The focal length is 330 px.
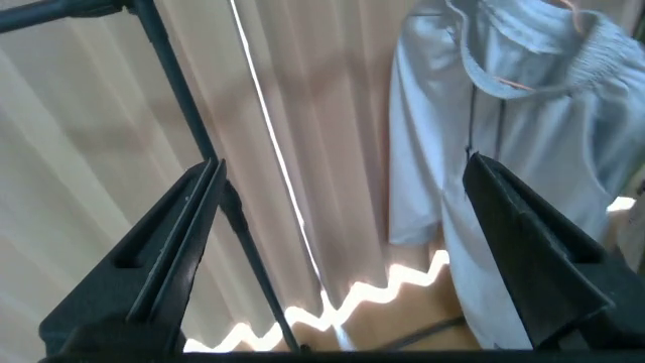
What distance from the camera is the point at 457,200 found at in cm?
64.1

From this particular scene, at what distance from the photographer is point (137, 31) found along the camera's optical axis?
0.545 meters

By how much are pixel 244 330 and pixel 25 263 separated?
0.606m

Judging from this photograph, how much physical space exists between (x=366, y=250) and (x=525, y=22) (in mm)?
729

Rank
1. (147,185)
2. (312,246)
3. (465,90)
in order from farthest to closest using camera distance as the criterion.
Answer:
(312,246), (147,185), (465,90)

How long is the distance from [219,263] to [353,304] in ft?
1.684

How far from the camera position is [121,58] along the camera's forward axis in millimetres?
556

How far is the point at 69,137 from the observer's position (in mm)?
606

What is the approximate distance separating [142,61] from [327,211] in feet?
1.718

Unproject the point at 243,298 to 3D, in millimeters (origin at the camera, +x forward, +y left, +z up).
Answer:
(975, 227, -353)

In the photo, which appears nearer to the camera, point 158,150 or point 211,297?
point 158,150

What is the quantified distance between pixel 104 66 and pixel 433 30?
1.750 feet

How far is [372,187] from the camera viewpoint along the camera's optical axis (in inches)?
33.39

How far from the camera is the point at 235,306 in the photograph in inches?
38.51

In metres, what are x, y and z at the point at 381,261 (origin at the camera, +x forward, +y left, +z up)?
(1.032, -0.193, -0.256)

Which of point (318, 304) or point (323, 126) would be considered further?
point (318, 304)

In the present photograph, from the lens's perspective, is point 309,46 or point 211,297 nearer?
point 309,46

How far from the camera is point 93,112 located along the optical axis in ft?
1.937

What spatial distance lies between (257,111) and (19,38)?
0.378 meters

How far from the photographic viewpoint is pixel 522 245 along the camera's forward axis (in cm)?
11.6

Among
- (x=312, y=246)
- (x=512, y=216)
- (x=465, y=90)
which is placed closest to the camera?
(x=512, y=216)

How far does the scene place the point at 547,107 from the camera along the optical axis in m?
0.375

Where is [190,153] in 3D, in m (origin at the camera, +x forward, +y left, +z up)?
(0.686, 0.268, 0.055)
